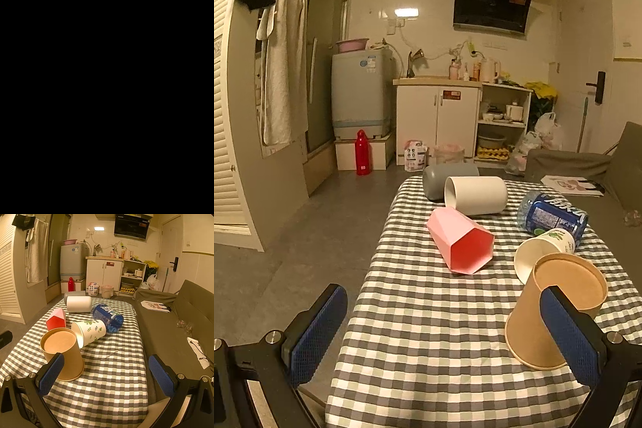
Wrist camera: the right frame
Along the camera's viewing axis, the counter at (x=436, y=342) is 8 in out.
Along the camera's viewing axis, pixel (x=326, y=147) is 71 in out.
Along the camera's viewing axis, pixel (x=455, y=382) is 7 in out.
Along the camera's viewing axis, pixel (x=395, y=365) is 7 in out.
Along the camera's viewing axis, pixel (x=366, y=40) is 64 in out.
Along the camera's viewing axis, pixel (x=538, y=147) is 75 in out.
